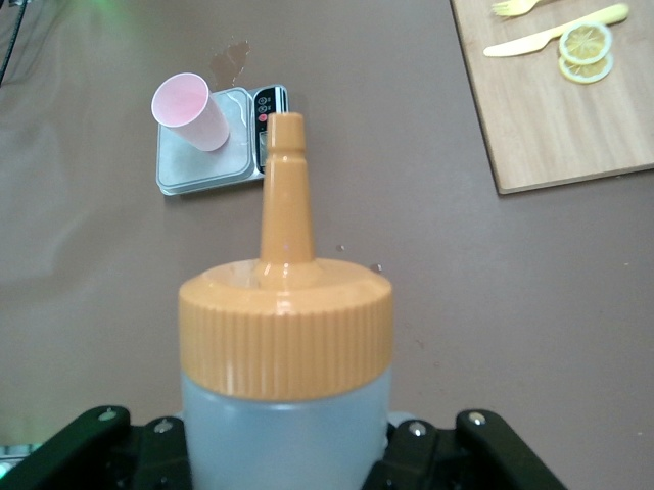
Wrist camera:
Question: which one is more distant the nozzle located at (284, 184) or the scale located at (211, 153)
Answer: scale

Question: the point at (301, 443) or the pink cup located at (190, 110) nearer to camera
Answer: point at (301, 443)

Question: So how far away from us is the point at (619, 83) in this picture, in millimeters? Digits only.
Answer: 474

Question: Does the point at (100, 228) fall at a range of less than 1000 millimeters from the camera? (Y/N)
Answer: Y

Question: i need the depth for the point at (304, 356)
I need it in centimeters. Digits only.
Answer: 7.8

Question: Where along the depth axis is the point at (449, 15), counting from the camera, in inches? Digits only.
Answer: 22.4

